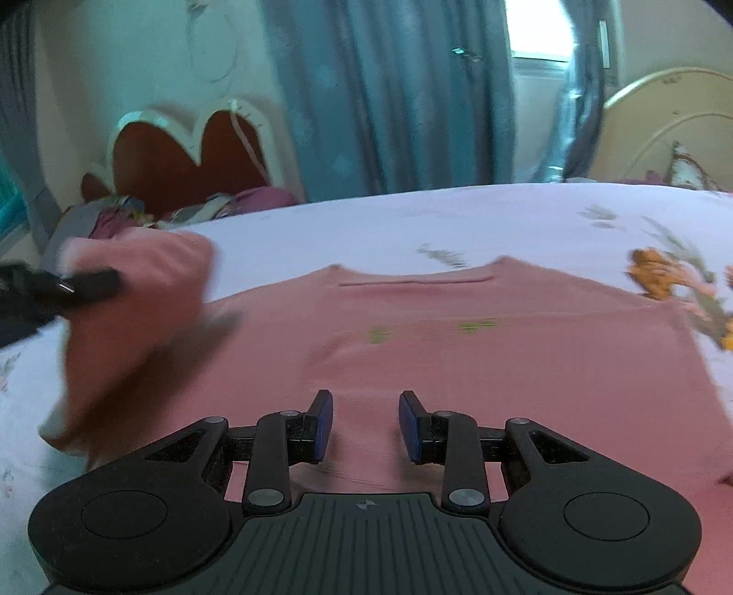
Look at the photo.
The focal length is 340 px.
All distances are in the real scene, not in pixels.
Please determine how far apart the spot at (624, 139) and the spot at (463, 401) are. 1415 millimeters
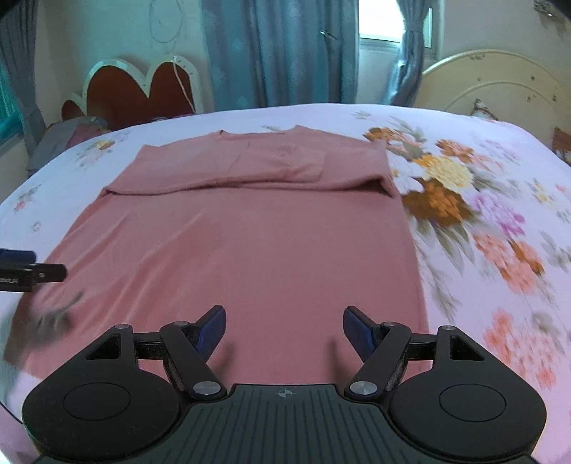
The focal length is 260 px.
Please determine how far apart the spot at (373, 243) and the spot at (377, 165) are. 190 millimeters
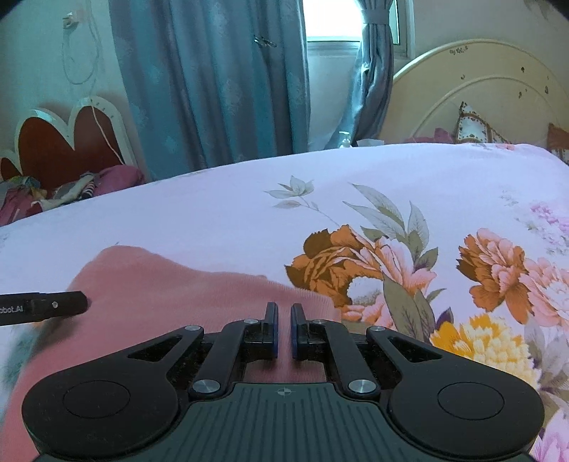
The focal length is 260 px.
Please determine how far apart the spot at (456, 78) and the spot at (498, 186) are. 1050 millimeters
